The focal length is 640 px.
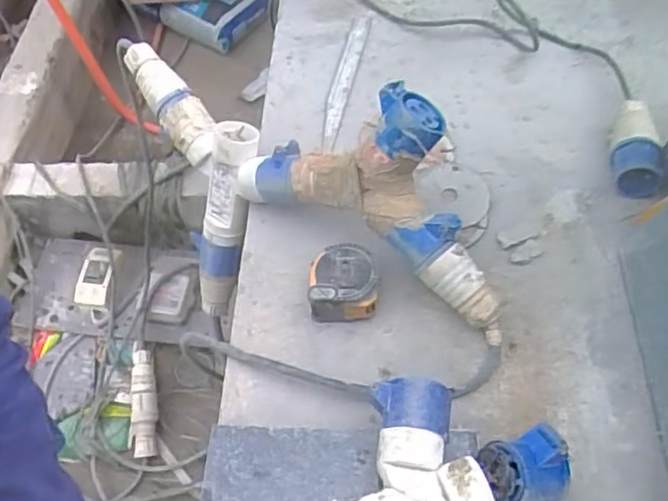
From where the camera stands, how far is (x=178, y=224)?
55.26 inches

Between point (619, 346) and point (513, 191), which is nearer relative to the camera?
point (619, 346)

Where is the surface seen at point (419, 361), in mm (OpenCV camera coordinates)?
(79, 101, 583)

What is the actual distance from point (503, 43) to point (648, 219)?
0.310 m

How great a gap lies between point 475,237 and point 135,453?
2.993 feet

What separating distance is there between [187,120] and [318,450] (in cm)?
37.6

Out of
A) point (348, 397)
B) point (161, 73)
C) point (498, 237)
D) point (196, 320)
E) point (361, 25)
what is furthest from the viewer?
point (196, 320)

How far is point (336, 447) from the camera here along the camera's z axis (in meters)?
0.511

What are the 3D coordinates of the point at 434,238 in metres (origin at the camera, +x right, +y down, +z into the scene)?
(0.090, -0.011, 0.567)

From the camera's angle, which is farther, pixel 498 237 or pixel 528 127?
pixel 528 127

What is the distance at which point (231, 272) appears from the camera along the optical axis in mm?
758

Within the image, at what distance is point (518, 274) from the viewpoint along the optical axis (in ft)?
2.043

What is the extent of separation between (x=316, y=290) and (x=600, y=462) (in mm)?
280

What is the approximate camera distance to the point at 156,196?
4.541 ft

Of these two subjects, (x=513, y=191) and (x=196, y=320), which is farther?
(x=196, y=320)

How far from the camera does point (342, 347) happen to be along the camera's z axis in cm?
59.5

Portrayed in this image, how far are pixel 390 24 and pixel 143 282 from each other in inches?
31.88

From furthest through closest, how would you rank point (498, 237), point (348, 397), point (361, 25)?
1. point (361, 25)
2. point (498, 237)
3. point (348, 397)

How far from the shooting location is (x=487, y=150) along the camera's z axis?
27.66 inches

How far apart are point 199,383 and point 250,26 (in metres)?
0.949

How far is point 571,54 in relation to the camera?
0.774 metres

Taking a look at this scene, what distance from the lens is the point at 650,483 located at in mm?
510

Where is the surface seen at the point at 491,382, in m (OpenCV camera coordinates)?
(0.139, 0.117, 0.561)
